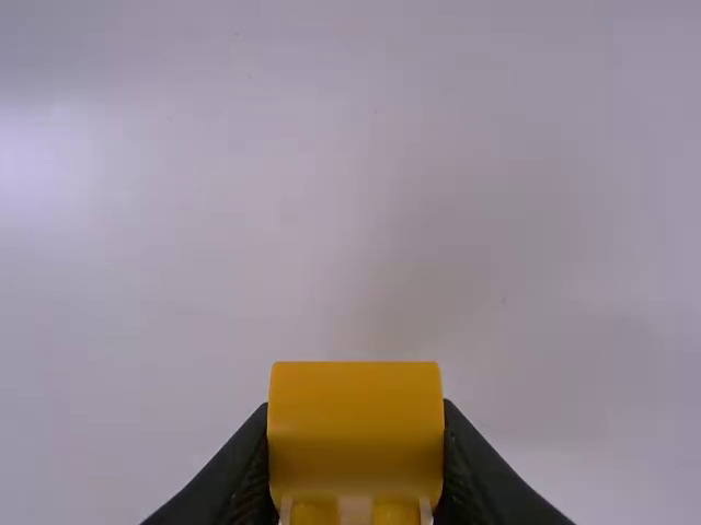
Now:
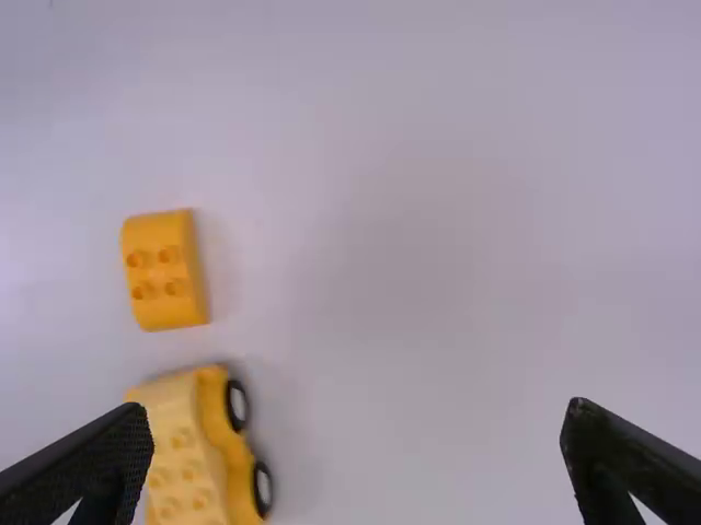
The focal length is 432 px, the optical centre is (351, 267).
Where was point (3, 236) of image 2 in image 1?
[152, 230]
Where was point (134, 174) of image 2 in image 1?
[350, 187]
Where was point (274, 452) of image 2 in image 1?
out of view
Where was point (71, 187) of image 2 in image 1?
[257, 185]
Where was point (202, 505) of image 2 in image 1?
out of view
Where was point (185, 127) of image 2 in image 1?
[445, 135]
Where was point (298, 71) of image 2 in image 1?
[650, 85]
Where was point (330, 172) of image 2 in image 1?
[645, 252]
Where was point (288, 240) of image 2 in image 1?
[548, 333]
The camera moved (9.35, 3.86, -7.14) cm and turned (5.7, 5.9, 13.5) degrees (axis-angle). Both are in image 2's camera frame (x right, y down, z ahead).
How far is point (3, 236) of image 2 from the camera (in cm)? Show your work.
In image 1: (152, 230)
Lens distortion: small
Without the rotation = (152, 230) rotated by (-5.7, -5.9, -13.5) degrees = (97, 327)
Disparity in x = 97 - 3 = 94 px
Pixels from centre = 97 - 351 = -254 px
Depth = (focal length * move right - pixels from centre * move ahead) / disparity = (432 * 9.35 - (-254) * (-7.14)) / 94 = (4039.2 - 1813.56) / 94 = 2225.64 / 94 = 23.7 cm
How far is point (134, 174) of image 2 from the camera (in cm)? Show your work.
In image 1: (350, 187)
Lens distortion: small
Without the rotation = (350, 187) rotated by (-5.7, -5.9, -13.5) degrees = (292, 238)
Disparity in x = 292 - 134 = 158 px
Pixels from centre = 292 - 351 = -59 px
Depth = (focal length * move right - pixels from centre * move ahead) / disparity = (432 * 9.35 - (-59) * (-7.14)) / 158 = (4039.2 - 421.26) / 158 = 3617.94 / 158 = 22.9 cm
